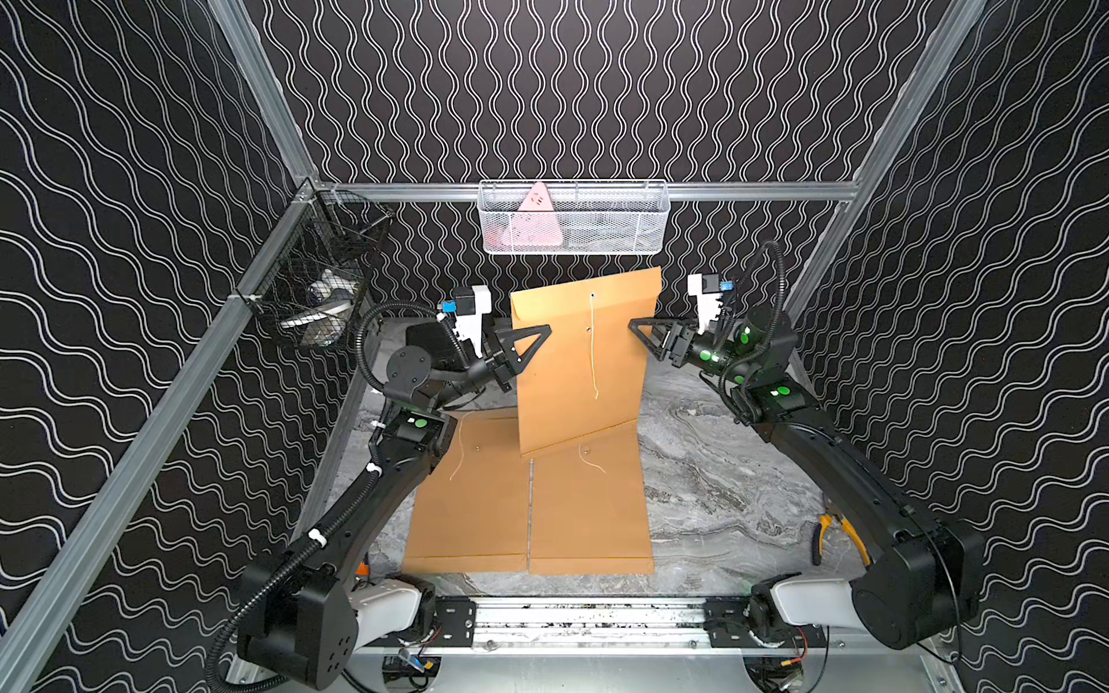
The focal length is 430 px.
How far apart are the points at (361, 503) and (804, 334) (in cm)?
116.6
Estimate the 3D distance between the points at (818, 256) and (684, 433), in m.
0.561
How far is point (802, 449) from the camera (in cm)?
53.1
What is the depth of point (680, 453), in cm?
96.8
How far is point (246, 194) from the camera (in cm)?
76.3
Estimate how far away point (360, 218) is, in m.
1.017
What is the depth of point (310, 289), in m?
0.856
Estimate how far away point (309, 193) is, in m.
0.917
